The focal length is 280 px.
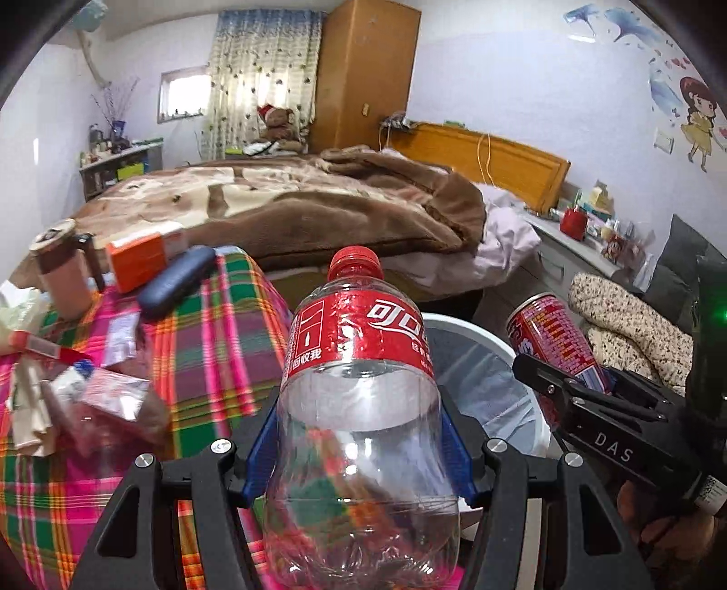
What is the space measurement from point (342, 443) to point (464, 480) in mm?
39

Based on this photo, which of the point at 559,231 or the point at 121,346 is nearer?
the point at 121,346

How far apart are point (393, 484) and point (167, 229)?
0.425 meters

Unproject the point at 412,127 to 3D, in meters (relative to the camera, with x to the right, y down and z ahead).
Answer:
(0.350, -1.294, 1.550)

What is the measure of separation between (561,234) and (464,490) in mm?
840

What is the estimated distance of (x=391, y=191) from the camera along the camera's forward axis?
3.529 ft

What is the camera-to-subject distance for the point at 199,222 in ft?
2.262

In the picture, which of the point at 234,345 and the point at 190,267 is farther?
the point at 190,267

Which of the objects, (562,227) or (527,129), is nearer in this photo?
(562,227)

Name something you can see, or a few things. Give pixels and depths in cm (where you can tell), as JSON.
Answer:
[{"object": "brown cup", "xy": [58, 272]}, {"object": "empty clear cola bottle", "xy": [359, 362]}, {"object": "plaid cloth table", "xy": [205, 345], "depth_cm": 26.0}, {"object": "orange box", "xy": [137, 259], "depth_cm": 29.1}, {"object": "can", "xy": [554, 341], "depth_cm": 13.9}, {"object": "dark case", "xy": [176, 281], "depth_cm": 30.4}]

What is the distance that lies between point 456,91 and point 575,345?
185.1 centimetres

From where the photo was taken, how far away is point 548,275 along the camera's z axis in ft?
2.249

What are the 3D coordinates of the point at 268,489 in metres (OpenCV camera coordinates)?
(-0.031, 0.057, 0.077)

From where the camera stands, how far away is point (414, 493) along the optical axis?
67 millimetres

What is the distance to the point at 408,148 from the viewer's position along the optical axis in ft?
5.394

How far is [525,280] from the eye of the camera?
76.6cm

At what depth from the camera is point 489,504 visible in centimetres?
5.4

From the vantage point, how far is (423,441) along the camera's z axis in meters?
0.081
